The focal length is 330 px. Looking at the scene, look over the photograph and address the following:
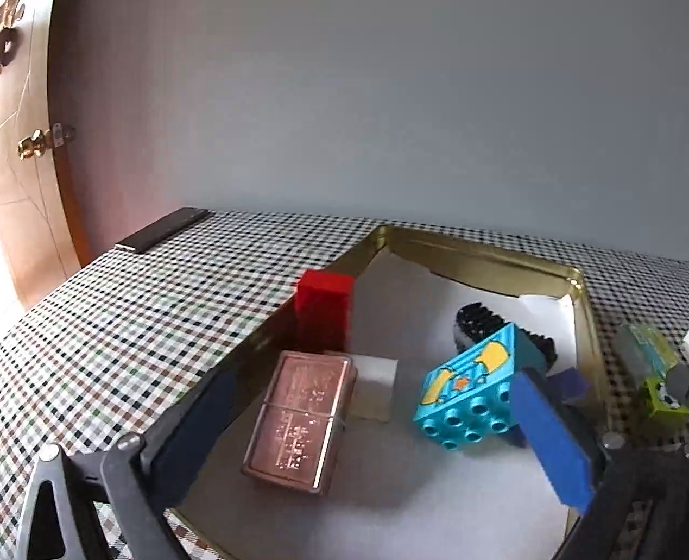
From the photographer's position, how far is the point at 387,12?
1.101 feet

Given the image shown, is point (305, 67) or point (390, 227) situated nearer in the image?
point (390, 227)

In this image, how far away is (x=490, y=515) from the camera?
118 mm

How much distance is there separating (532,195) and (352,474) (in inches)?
16.76

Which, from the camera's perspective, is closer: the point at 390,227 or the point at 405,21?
the point at 390,227

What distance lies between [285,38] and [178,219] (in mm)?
323

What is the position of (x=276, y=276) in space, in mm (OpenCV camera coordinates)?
(-69, -3, 334)

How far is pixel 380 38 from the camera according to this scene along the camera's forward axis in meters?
0.358

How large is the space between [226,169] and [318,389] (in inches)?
18.66

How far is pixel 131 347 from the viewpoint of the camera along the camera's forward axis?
0.236 metres

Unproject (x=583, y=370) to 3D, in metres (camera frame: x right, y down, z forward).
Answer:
(0.150, 0.059, 0.166)

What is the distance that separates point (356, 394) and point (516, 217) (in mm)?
378

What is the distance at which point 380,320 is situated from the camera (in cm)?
25.2

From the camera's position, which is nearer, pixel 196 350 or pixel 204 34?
pixel 196 350

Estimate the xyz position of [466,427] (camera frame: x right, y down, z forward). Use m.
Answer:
(0.057, 0.070, 0.139)

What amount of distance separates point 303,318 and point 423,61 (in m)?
0.372

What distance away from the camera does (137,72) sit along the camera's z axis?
46.3 cm

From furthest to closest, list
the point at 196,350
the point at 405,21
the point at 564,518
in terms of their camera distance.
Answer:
the point at 405,21
the point at 196,350
the point at 564,518

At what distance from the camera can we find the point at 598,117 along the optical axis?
315 mm

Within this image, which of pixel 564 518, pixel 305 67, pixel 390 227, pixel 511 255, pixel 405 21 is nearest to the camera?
pixel 564 518

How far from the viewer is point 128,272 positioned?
35.0 centimetres

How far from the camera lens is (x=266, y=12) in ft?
1.217

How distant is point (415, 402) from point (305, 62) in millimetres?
451
